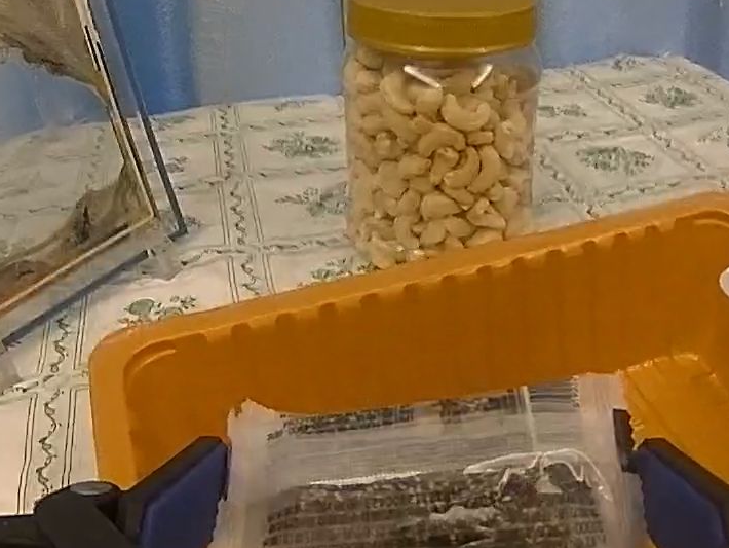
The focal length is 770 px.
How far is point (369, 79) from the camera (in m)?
0.353
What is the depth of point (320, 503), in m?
0.138
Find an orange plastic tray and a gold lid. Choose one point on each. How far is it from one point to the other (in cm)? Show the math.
Orange plastic tray: at (627, 296), depth: about 31.0 cm
Gold lid: at (428, 13), depth: about 32.9 cm
Offset in the image plane: about 14.9 cm
Depth offset = 32.9 - 31.0 = 1.9 cm
Distance = sqrt(offset in the image plane^2 + depth offset^2) = sqrt(14.9^2 + 1.9^2) = 15.0 cm
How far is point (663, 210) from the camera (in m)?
0.313
